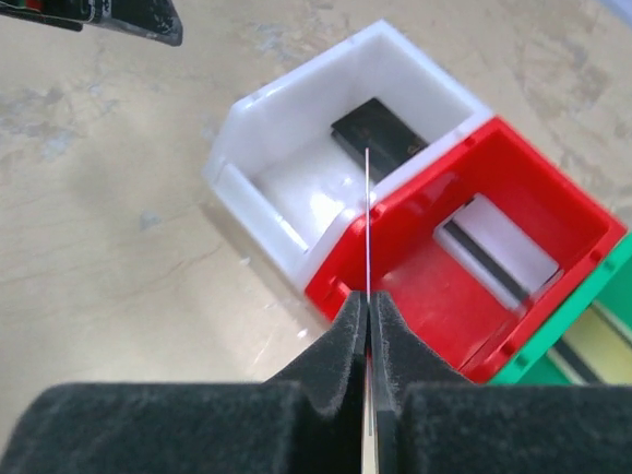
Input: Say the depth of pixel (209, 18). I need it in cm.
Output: 48.4
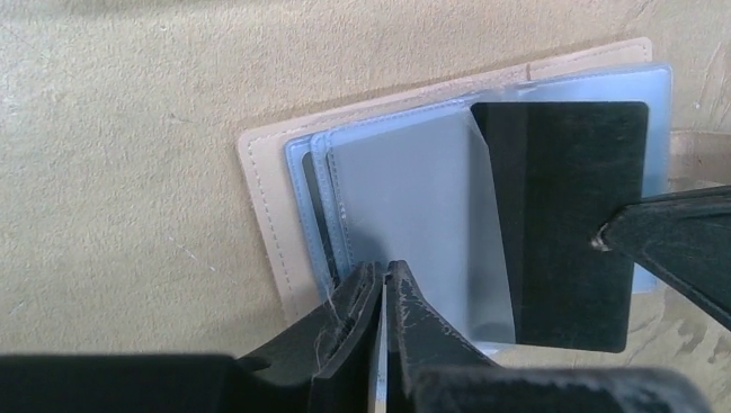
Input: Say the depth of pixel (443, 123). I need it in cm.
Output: 15.5
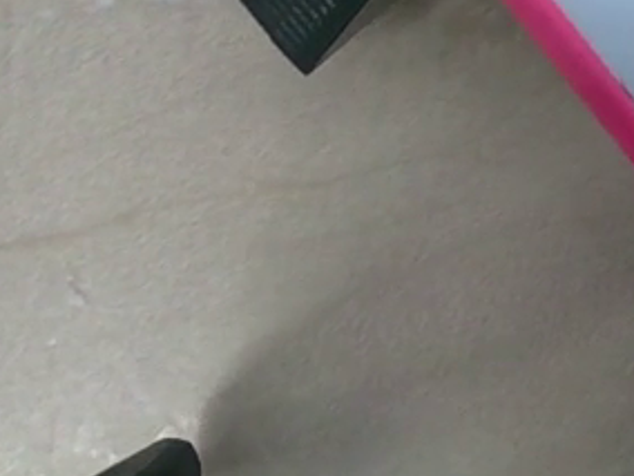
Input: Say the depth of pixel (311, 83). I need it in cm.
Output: 15.1
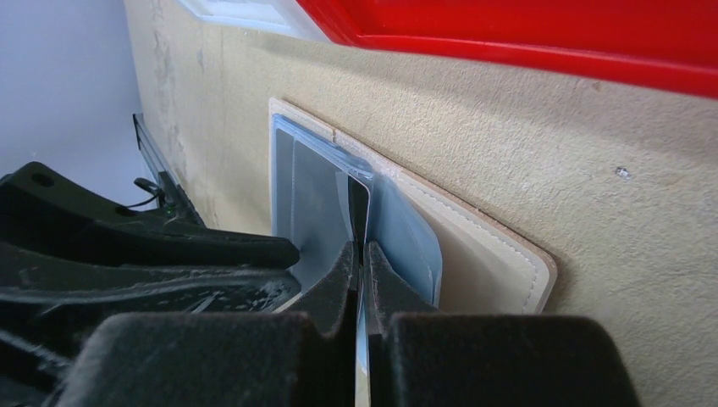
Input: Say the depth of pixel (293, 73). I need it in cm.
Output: 17.7
